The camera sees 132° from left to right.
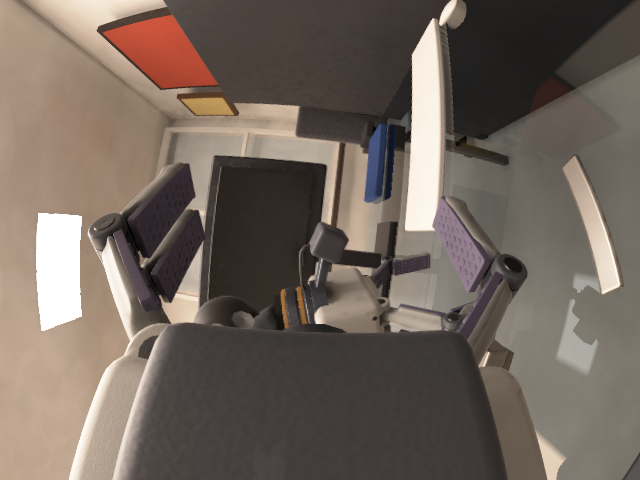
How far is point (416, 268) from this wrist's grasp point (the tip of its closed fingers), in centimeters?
22.2

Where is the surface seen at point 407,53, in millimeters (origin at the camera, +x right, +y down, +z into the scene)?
(323, -689, 832)

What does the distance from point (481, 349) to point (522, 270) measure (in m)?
0.040

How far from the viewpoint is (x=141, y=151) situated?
2.548 meters

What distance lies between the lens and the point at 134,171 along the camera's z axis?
2492 millimetres

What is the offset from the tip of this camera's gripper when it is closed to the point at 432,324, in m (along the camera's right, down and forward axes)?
(0.083, 0.078, 0.053)

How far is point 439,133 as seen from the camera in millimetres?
486

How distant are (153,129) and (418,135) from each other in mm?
3199

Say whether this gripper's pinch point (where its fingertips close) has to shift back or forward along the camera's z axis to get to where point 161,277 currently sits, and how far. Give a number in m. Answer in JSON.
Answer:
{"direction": "back", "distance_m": 0.033}

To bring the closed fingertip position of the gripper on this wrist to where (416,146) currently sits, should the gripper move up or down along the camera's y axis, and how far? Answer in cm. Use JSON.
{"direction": "up", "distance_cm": 20.8}

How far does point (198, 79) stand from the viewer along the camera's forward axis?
71.25 inches

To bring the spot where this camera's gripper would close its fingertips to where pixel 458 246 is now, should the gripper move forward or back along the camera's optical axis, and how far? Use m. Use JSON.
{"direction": "back", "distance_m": 0.022}

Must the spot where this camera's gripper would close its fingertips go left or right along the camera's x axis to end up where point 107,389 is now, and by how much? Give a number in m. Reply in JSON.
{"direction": "left", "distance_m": 0.035}

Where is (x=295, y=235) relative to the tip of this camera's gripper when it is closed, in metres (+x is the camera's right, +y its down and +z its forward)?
(-0.077, 0.003, 0.754)

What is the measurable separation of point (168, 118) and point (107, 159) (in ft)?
4.044

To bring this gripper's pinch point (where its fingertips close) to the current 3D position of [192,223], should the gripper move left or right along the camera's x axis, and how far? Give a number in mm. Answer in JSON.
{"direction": "left", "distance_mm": 61}

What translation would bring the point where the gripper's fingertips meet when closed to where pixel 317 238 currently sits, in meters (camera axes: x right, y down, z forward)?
(-0.001, 0.016, 0.081)

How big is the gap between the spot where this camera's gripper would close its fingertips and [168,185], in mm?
68

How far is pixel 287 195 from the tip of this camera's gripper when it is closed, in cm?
76.8

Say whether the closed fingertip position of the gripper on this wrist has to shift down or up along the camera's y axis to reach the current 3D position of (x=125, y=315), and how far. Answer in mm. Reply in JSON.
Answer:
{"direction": "down", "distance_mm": 35}
